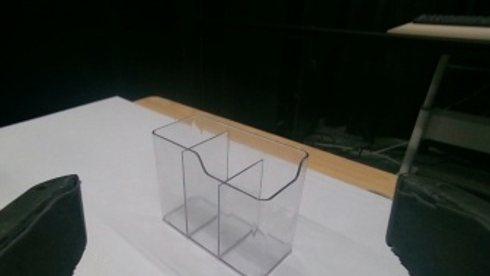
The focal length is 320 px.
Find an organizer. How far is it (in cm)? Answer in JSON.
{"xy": [230, 218], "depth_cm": 25.1}
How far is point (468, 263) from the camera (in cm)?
6.5
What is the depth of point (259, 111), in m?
1.74
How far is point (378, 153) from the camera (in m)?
1.86
